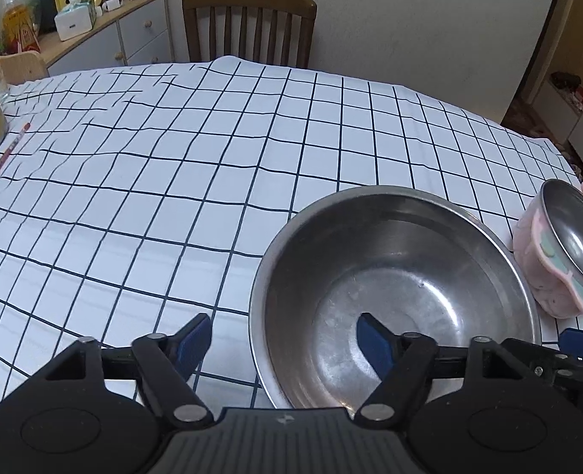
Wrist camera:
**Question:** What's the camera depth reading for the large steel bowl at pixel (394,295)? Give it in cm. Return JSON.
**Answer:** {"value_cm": 22.3}

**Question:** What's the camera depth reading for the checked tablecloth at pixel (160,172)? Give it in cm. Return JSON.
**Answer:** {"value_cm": 28.1}

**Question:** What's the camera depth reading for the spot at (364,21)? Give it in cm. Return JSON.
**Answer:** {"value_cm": 81.7}

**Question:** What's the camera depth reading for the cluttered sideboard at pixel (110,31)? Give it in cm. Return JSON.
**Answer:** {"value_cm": 58.4}

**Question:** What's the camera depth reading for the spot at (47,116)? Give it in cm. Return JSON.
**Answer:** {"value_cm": 33.9}

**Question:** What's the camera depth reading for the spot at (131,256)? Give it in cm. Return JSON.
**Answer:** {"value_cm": 22.7}

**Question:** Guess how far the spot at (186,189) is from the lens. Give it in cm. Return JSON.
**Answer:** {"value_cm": 27.1}

